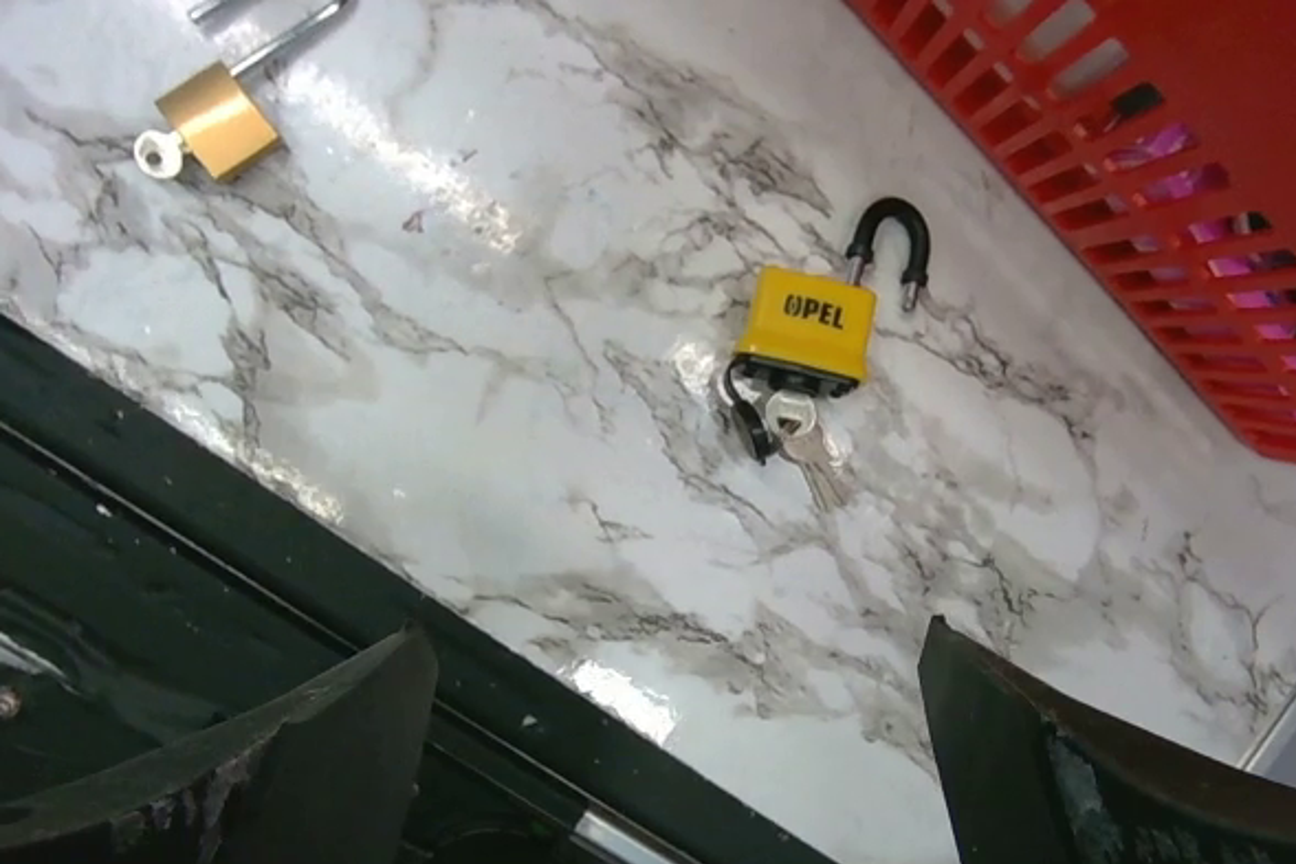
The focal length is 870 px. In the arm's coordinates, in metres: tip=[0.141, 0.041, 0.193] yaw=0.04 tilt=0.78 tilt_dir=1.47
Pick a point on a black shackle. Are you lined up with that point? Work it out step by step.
Black shackle: pixel (896, 209)
Spot straight below the gripper: (625, 535)
Error right in the image ≈ 0.105 m
Error up in the image ≈ 0.123 m
Image right, in the arm's axes = (cos(yaw), sin(yaw)) = (cos(0.04), sin(0.04)) = (0.999, 0.040)
Image up, in the arm's axes = (-sin(yaw), cos(yaw)) = (-0.040, 0.999)
Move = error right × image right + error up × image up = 0.105 × (0.999, 0.040) + 0.123 × (-0.040, 0.999) = (0.100, 0.127) m
Target = tip + move = (0.141, 0.041) + (0.100, 0.127) = (0.241, 0.168) m
Distance to move = √(0.100² + 0.127²) = 0.162 m
Lined up (within 0.02 m)? 0.162 ≥ 0.02, so no
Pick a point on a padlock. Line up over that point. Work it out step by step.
Padlock: pixel (804, 341)
Spot straight below the gripper: (625, 535)
Error right in the image ≈ 0.063 m
Error up in the image ≈ 0.070 m
Image right, in the arm's axes = (cos(yaw), sin(yaw)) = (cos(0.04), sin(0.04)) = (0.999, 0.040)
Image up, in the arm's axes = (-sin(yaw), cos(yaw)) = (-0.040, 0.999)
Move = error right × image right + error up × image up = 0.063 × (0.999, 0.040) + 0.070 × (-0.040, 0.999) = (0.060, 0.072) m
Target = tip + move = (0.141, 0.041) + (0.060, 0.072) = (0.201, 0.113) m
Distance to move = √(0.060² + 0.072²) = 0.094 m
Lined up already (within 0.02 m)? 0.094 ≥ 0.02, so no
